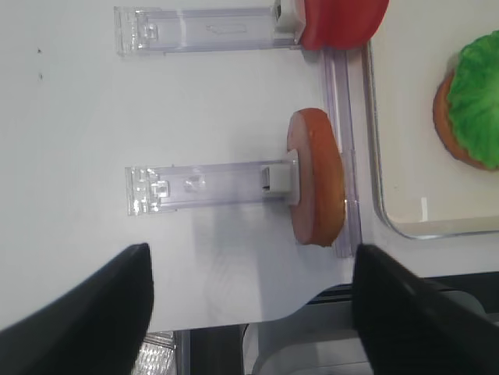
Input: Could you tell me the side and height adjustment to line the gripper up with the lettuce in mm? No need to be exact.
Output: 182 millimeters to the right / 13 millimeters up.
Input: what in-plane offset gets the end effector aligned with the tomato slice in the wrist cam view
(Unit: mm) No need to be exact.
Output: 62 millimeters to the right / 67 millimeters up.
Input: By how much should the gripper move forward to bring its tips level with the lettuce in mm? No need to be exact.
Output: 209 millimeters.
